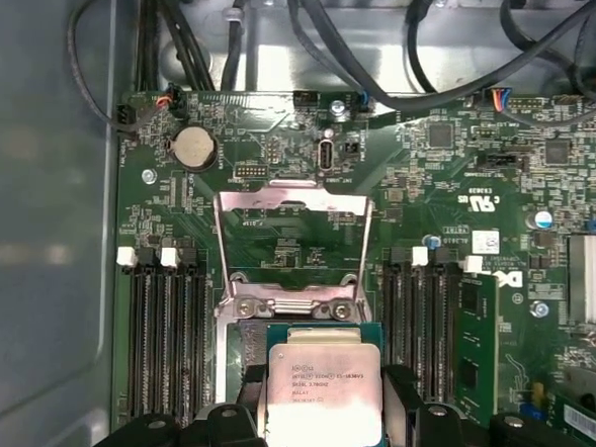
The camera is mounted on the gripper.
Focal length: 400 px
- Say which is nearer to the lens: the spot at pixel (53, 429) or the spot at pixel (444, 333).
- The spot at pixel (53, 429).
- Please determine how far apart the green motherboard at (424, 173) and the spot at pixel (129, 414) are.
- ~18.8 cm.
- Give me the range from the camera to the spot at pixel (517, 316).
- ~19.5 cm.
